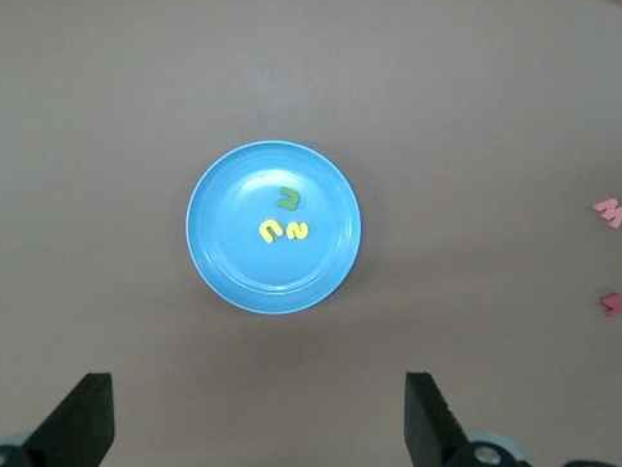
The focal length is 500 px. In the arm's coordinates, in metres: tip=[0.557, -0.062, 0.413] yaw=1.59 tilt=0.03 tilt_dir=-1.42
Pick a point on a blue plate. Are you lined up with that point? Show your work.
Blue plate: at (271, 219)
Where the gripper would land: (295, 216)
Offset right in the picture: about -0.028 m
Offset up in the picture: about -0.002 m
Picture right, in the arm's axes = (cos(yaw), sin(yaw)) = (cos(1.59), sin(1.59)) = (-0.019, 1.000)
Picture up, in the arm's axes = (-sin(yaw), cos(yaw)) = (-1.000, -0.019)
Move = offset right * picture right + offset up * picture up = -0.028 * (-0.019, 1.000) + (-0.002) * (-1.000, -0.019) = (0.003, -0.028) m
Target = tip + move = (0.557, -0.062) + (0.003, -0.028) = (0.560, -0.090) m
Length of the move = sqrt(0.003^2 + (-0.028)^2) = 0.028 m
Lined up (within 0.02 m)? 0.028 >= 0.02, so no
